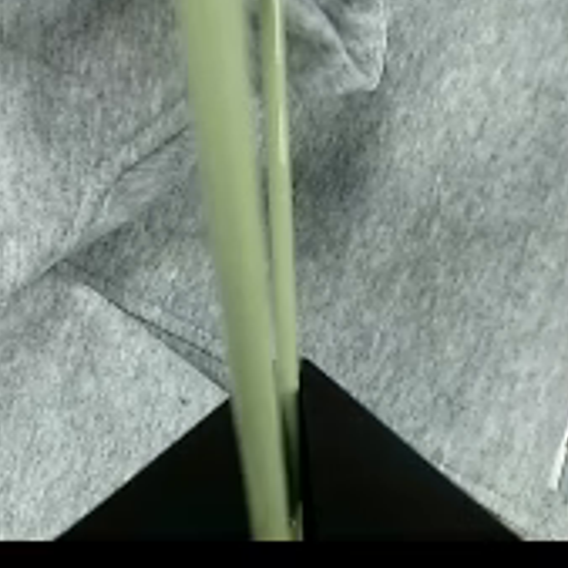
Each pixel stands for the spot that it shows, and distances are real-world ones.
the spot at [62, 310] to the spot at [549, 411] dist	16cm
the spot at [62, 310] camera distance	25cm
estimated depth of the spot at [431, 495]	7cm
